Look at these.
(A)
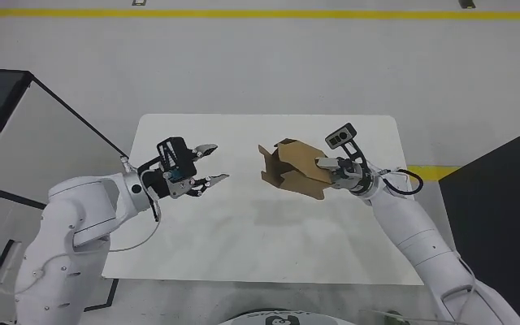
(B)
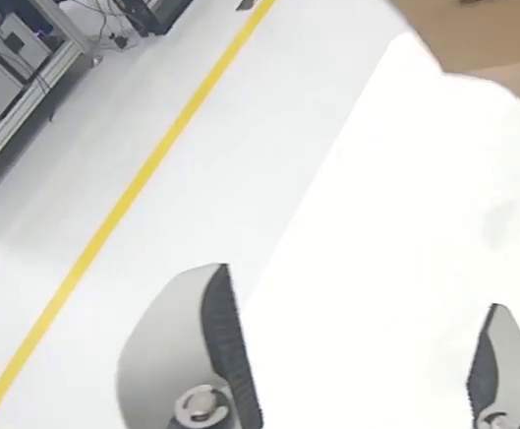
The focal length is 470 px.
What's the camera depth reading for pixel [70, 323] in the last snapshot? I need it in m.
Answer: Approximately 1.89 metres.
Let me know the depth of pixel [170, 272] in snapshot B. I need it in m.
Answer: Approximately 1.77 metres.
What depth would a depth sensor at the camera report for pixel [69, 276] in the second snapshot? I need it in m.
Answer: Approximately 2.07 metres.
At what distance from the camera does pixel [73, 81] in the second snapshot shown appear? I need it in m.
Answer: Approximately 3.24 metres.
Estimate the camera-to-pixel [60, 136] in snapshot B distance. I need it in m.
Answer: Approximately 2.87 metres.
